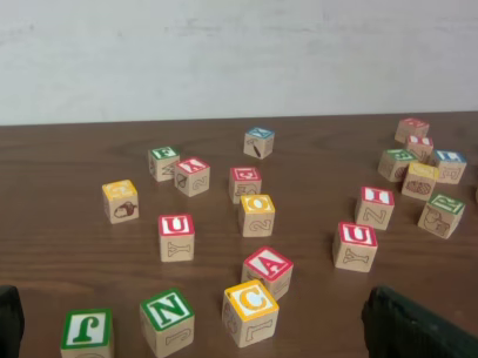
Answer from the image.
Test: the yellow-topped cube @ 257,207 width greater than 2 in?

no

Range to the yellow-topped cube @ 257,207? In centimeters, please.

From the viewpoint of this photo, the yellow-topped cube @ 257,207 is 36.5 cm away.

